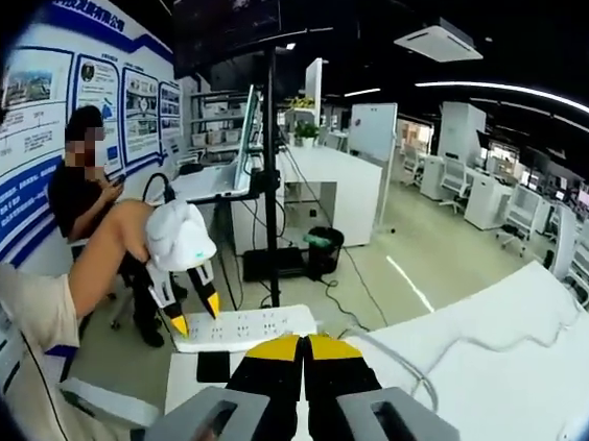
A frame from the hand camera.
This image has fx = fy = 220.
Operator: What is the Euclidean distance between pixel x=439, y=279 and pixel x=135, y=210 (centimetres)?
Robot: 196.4 centimetres
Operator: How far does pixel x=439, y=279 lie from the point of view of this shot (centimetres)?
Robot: 150.0 centimetres
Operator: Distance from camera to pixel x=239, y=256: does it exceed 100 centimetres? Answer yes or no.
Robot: yes
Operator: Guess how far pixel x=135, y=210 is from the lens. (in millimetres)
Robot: 233 millimetres
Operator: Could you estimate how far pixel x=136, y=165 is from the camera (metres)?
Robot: 1.944 metres
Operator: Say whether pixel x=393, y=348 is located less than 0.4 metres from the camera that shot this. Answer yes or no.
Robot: yes
